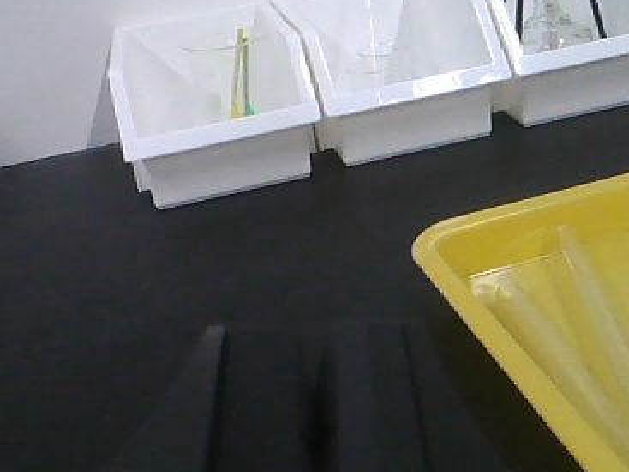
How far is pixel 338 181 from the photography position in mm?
677

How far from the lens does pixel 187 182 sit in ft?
2.199

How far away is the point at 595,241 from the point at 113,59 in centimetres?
40.5

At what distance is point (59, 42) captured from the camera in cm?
81.1

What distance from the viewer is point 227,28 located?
32.43 inches

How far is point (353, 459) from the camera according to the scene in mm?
87

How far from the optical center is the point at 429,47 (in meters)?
0.805

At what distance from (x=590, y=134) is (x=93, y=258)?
40.2 cm

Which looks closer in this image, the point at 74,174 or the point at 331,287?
the point at 331,287

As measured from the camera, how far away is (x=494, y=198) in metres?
0.606

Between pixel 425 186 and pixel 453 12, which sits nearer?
pixel 425 186

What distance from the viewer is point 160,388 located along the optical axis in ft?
1.522

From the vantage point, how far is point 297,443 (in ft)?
0.299

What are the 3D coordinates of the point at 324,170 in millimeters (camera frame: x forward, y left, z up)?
(700, -9, 54)

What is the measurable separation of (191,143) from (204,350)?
1.791ft

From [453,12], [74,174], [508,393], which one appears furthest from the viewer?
[74,174]

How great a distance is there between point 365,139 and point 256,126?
0.320 ft

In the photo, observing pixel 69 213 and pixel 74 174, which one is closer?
pixel 69 213

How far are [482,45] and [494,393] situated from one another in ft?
1.180

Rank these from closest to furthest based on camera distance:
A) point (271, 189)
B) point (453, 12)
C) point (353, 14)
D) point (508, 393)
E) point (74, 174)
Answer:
1. point (508, 393)
2. point (271, 189)
3. point (453, 12)
4. point (74, 174)
5. point (353, 14)

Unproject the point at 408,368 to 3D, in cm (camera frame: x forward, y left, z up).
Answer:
(10.2, -1.1, -1.6)

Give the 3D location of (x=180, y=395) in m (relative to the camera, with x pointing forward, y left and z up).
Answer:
(0.097, 0.015, -0.018)

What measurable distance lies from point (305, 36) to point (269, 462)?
60.9 cm
